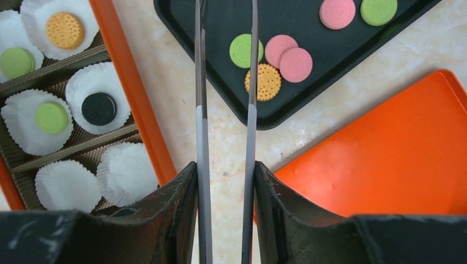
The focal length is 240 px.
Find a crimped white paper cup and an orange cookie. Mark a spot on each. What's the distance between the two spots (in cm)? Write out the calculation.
Crimped white paper cup: pixel (39, 143), depth ≈ 34.2 cm
Orange cookie: pixel (64, 26), depth ≈ 31.7 cm
Offset in the image plane ≈ 16.8 cm
Depth offset = 34.2 − 31.7 = 2.5 cm
Total distance = √(offset in the image plane² + depth offset²) = √(16.8² + 2.5²) = 17.0 cm
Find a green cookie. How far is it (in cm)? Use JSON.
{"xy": [240, 45], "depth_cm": 31.6}
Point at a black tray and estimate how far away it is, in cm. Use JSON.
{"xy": [337, 48], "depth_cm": 31.9}
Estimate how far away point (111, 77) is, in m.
0.32
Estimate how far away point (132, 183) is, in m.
0.33
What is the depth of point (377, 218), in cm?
3.4
